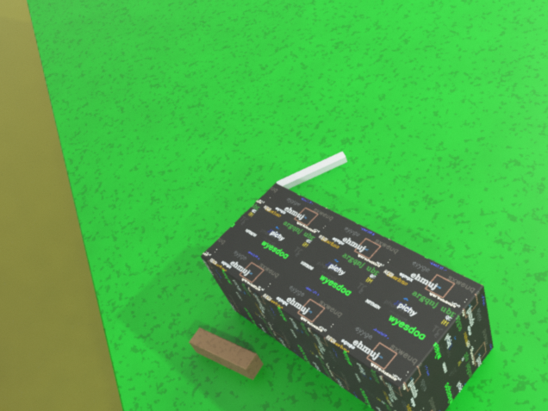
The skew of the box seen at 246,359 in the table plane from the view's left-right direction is 34°.
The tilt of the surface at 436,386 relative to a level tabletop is 90°.
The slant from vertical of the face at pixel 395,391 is 1°.
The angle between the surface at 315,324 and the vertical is 89°.
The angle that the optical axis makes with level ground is 44°.
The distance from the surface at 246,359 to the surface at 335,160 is 22.2 centimetres.
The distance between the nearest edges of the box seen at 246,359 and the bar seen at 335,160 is 16.4 centimetres.
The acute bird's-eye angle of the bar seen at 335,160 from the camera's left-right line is 17°.
